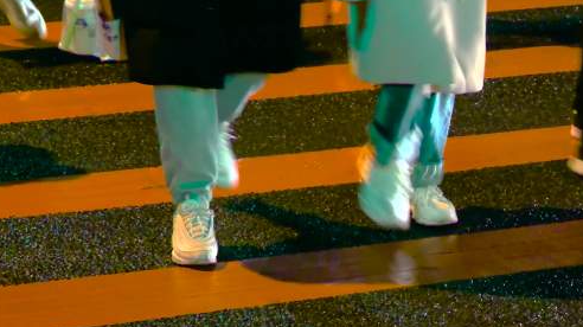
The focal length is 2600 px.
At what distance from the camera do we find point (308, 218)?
8008 mm

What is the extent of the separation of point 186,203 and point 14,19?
410 cm

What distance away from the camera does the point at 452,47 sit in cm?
690

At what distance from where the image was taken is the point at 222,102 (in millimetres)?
7557

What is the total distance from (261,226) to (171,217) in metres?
0.30

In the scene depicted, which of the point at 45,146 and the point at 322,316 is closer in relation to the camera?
the point at 322,316

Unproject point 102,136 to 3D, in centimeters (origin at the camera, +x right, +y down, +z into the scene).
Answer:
(-68, -10, 938)

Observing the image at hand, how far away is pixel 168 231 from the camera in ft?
25.6

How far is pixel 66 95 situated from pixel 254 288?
3.24m

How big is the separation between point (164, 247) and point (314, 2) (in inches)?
205

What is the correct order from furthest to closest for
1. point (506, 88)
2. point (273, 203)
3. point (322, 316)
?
point (506, 88) → point (273, 203) → point (322, 316)

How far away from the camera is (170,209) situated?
811 cm

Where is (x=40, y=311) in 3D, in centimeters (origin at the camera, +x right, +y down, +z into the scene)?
(-67, 39, 693)

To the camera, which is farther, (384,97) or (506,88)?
(506,88)

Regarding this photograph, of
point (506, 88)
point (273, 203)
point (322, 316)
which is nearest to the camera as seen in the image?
point (322, 316)

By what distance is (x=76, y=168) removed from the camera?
881 cm

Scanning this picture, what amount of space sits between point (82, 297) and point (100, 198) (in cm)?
126

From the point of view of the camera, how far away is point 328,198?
27.2 feet

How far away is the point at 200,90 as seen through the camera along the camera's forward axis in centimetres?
694

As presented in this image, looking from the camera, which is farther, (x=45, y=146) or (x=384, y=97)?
(x=45, y=146)

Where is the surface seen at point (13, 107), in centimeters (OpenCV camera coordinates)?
(-107, -22, 998)

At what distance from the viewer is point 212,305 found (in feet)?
22.8

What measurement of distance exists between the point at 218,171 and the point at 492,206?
1008 millimetres
